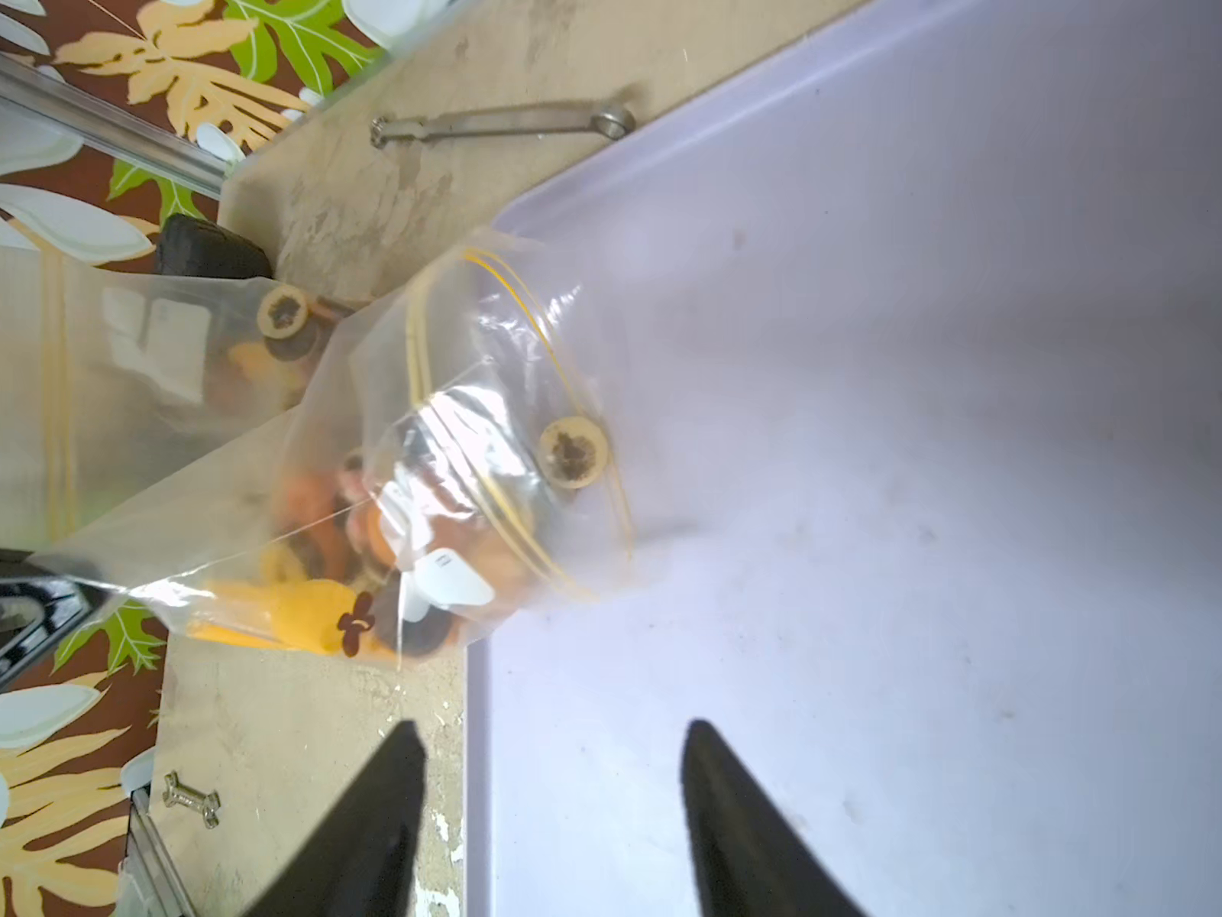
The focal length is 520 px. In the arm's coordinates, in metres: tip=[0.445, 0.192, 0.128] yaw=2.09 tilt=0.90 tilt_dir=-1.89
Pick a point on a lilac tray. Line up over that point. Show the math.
Lilac tray: pixel (930, 397)
Where the gripper would land: (756, 656)
Error right in the image ≈ 0.057 m
Error up in the image ≈ 0.077 m
Image right, in the arm's axes = (cos(yaw), sin(yaw)) = (cos(2.09), sin(2.09)) = (-0.496, 0.868)
Image up, in the arm's axes = (-sin(yaw), cos(yaw)) = (-0.868, -0.496)
Move = error right × image right + error up × image up = 0.057 × (-0.496, 0.868) + 0.077 × (-0.868, -0.496) = (-0.095, 0.011) m
Target = tip + move = (0.445, 0.192) + (-0.095, 0.011) = (0.350, 0.203) m
Distance to move = √((-0.095)² + 0.011²) = 0.096 m
Lined up to begin with (within 0.02 m)? 0.096 ≥ 0.02, so no
